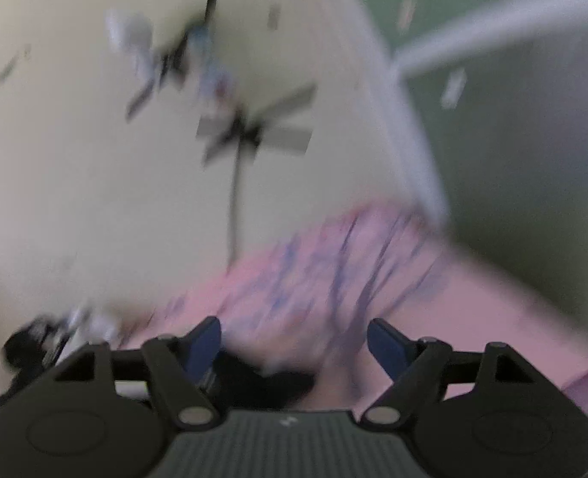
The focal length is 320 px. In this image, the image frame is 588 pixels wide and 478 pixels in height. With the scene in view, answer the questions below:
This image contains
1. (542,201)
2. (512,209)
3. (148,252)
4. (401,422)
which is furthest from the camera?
(148,252)

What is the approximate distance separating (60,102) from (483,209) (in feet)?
2.625

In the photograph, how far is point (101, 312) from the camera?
1.960 feet

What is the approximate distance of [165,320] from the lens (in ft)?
2.090

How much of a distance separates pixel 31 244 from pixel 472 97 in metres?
0.895

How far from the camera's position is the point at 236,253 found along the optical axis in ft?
1.982

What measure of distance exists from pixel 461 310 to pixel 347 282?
0.627ft

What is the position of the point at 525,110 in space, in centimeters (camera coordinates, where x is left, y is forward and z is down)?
(-23.7, 24.0, -13.2)

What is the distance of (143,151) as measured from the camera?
20.80 inches

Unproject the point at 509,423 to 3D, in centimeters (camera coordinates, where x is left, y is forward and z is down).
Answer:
(-4.4, 4.4, 3.7)

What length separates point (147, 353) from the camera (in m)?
0.079

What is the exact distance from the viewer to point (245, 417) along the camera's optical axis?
54mm

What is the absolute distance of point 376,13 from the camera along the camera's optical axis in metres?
0.402

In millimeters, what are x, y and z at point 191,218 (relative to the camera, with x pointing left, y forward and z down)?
(194, 576, -39)

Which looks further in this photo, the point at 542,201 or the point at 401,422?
the point at 542,201

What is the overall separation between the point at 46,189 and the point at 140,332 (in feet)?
1.266

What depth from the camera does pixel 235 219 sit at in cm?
58.3

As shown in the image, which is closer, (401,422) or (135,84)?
(401,422)

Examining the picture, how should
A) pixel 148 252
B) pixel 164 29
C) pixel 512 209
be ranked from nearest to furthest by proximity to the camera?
pixel 512 209
pixel 164 29
pixel 148 252

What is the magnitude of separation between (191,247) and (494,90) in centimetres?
56.1

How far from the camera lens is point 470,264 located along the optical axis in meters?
0.353

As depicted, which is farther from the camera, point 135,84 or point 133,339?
point 133,339

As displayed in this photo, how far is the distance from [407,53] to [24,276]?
0.947 m
